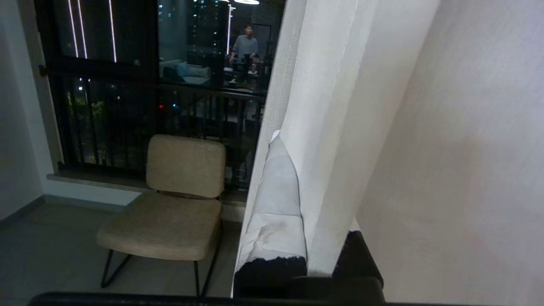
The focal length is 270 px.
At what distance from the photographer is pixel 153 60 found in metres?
1.725

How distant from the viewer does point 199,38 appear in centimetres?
166.3

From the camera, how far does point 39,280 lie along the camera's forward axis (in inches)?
60.27

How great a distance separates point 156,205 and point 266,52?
1161 mm

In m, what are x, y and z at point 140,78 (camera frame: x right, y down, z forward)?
(-0.878, -0.509, 1.773)

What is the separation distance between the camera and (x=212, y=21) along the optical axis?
5.322 feet

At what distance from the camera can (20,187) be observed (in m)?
1.901

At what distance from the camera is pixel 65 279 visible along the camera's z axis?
1.558m

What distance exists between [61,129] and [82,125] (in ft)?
0.575

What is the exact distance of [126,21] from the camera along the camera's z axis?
1633 mm

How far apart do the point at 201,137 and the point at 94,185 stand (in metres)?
0.904

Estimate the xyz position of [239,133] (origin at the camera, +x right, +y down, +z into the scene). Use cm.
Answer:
(-23.5, -15.7, 189.5)

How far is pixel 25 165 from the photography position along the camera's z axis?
1.906 meters

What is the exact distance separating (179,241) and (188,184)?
43.1 cm

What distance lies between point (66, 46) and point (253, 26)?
1.216m

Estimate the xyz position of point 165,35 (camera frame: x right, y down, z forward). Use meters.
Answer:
(-0.677, -0.751, 1.681)

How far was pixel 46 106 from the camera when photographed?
185.6 centimetres

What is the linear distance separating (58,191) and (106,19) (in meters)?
1.366
